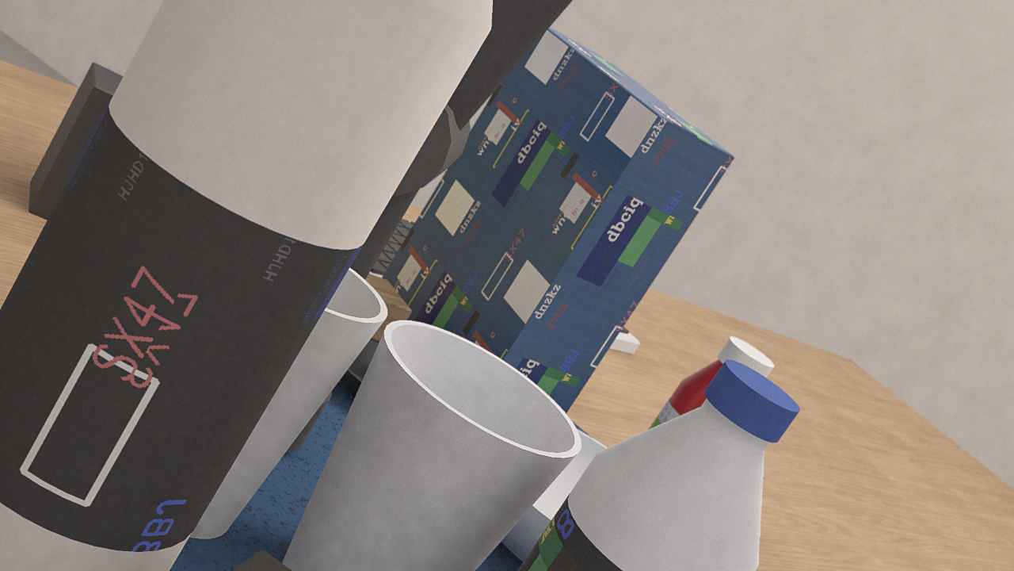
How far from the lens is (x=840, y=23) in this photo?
3.075 m

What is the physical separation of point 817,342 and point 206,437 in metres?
2.832

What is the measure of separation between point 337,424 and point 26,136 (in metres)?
0.286

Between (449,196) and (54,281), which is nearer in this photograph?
(54,281)

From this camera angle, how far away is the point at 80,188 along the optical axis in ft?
1.333

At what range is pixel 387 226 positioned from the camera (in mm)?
616

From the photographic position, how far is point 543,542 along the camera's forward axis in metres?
0.484

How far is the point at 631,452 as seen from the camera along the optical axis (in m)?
0.471

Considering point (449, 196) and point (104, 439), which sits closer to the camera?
point (104, 439)

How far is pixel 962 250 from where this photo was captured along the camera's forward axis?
302.6 centimetres

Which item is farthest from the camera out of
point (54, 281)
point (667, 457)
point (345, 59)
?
point (667, 457)

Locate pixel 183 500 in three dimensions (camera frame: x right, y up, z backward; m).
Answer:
(-0.101, -0.067, -0.433)

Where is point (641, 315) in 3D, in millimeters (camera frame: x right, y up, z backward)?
(130, -29, -1340)

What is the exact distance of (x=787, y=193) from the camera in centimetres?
313.7

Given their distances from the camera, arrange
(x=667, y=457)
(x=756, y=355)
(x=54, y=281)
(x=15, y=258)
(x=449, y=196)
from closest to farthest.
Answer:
(x=54, y=281)
(x=667, y=457)
(x=15, y=258)
(x=756, y=355)
(x=449, y=196)

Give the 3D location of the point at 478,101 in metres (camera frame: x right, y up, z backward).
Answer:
(-0.013, 0.080, -0.601)

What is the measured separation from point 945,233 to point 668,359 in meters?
1.979

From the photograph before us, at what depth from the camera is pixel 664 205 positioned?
757mm

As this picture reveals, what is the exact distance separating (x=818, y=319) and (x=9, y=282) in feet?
8.727

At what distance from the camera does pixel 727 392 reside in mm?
461

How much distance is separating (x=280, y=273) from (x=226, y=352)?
0.096ft

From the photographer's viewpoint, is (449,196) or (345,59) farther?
(449,196)

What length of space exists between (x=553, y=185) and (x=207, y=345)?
0.399 metres
